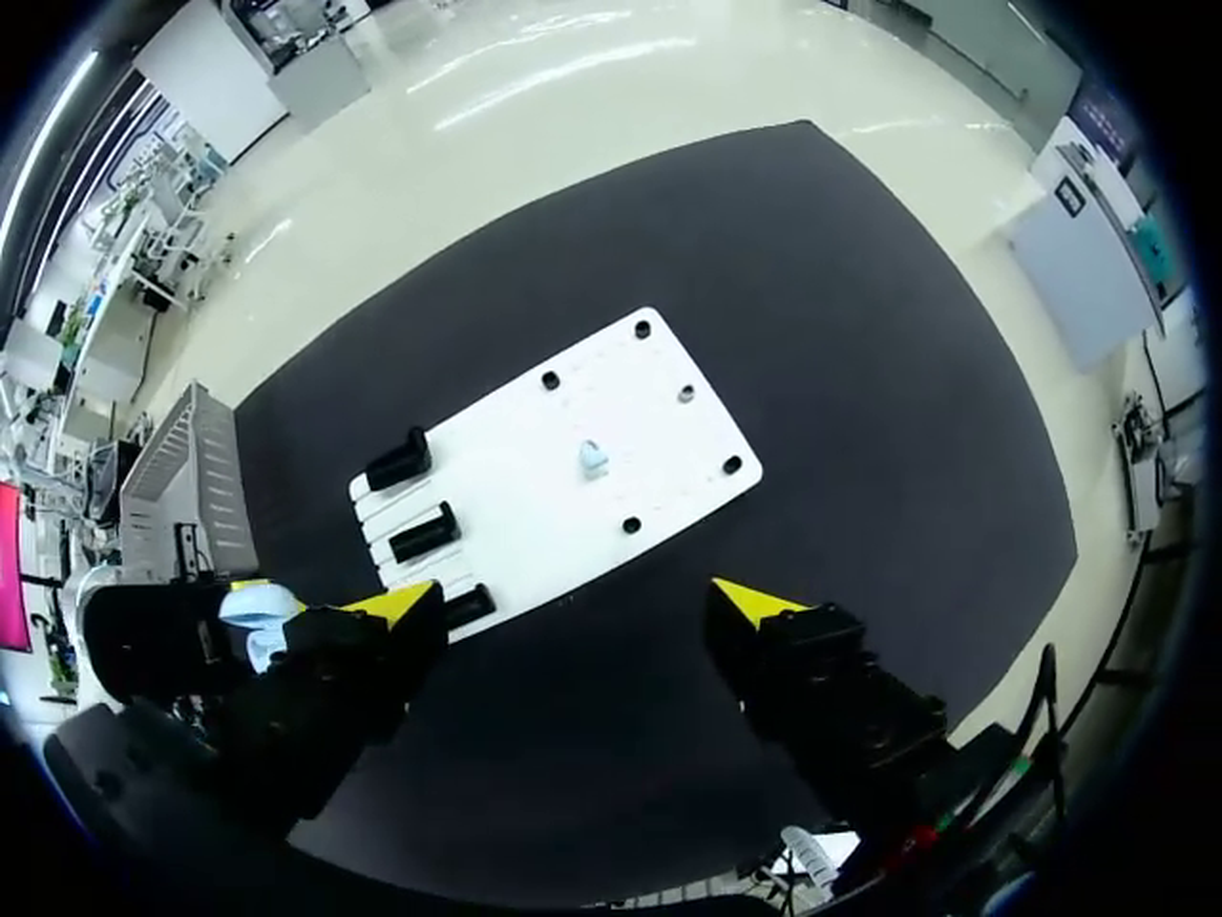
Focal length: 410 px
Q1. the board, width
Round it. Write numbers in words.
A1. sixteen centimetres

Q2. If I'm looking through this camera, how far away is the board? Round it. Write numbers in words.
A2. twenty-nine centimetres

